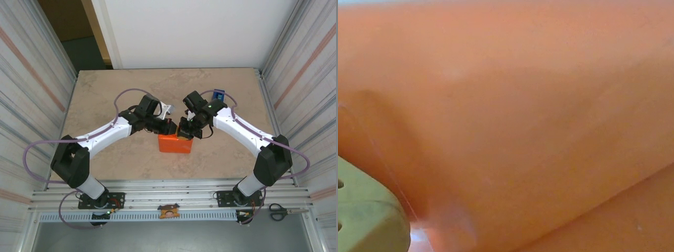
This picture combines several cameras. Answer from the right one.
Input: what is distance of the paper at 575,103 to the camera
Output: 2.2 inches
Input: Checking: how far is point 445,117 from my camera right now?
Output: 2.6 inches
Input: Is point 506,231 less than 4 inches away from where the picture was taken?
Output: yes
